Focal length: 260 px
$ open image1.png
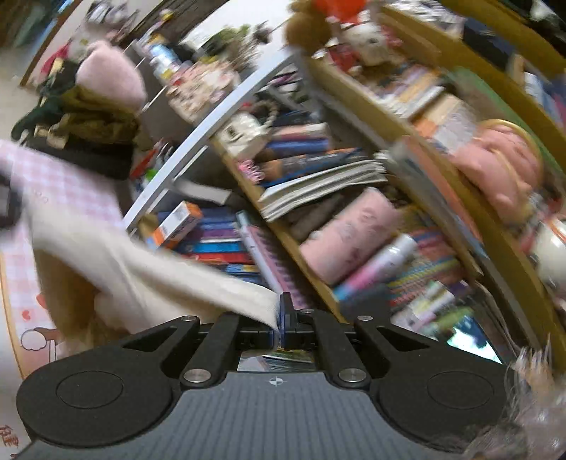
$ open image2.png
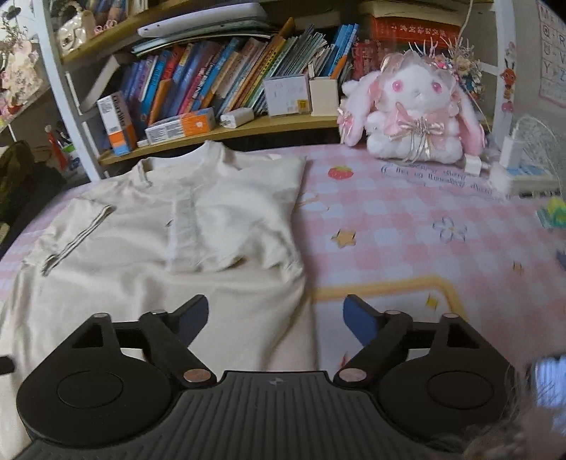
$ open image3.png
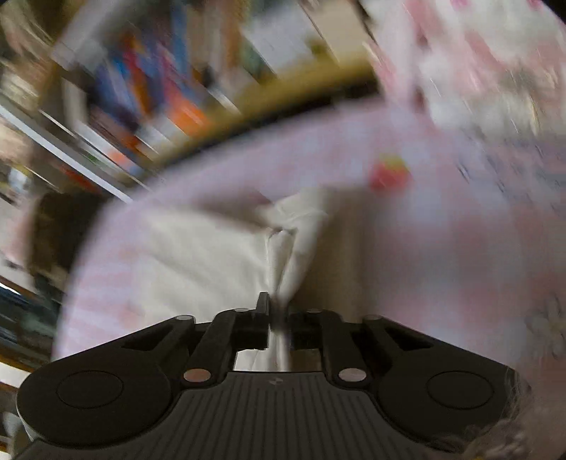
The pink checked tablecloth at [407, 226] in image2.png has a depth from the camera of 256 mm.
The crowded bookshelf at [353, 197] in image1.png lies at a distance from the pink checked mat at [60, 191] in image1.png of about 672 mm.
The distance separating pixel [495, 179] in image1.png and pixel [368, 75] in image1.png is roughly 409 mm.
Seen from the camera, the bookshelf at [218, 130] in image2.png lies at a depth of 475 mm.
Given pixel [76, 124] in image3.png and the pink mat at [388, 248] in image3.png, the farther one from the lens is pixel [76, 124] in image3.png.
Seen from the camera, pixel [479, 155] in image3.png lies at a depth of 141 mm.
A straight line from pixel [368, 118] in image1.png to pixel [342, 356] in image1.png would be 553 mm long.
